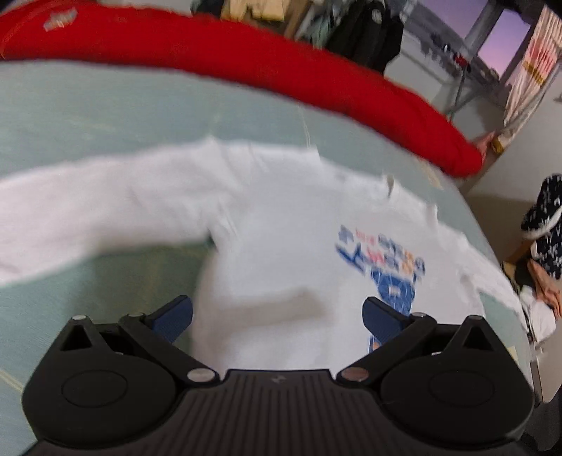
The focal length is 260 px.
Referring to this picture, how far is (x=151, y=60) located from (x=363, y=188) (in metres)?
0.475

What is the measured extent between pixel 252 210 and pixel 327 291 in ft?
0.324

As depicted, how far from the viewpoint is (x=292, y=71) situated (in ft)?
1.514

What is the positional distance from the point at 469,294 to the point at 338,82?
49.1 cm

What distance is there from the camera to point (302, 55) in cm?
48.2

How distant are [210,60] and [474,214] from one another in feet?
5.741

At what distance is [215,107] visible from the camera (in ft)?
1.203

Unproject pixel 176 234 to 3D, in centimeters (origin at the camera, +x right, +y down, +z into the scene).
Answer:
(-8.1, -0.2, 19.8)

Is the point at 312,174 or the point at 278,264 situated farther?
the point at 312,174

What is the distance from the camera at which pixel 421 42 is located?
155.7cm

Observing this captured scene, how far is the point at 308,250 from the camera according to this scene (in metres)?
0.233

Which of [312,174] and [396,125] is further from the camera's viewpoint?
[396,125]

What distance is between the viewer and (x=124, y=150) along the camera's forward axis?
9.29 inches

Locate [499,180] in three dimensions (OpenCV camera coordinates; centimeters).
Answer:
(144.1, -37.1, 121.8)

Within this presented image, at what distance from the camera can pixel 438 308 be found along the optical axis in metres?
0.260

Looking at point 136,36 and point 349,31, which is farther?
point 349,31

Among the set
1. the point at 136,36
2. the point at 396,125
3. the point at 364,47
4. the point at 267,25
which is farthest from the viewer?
the point at 267,25

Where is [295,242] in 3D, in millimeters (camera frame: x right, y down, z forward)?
(15, 5, 232)

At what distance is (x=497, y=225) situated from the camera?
119.2 cm

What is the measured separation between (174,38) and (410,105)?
0.619 metres

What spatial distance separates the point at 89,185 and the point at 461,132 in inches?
91.66

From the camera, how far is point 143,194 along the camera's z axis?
0.688ft

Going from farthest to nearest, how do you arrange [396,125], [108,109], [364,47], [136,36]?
[364,47], [396,125], [136,36], [108,109]
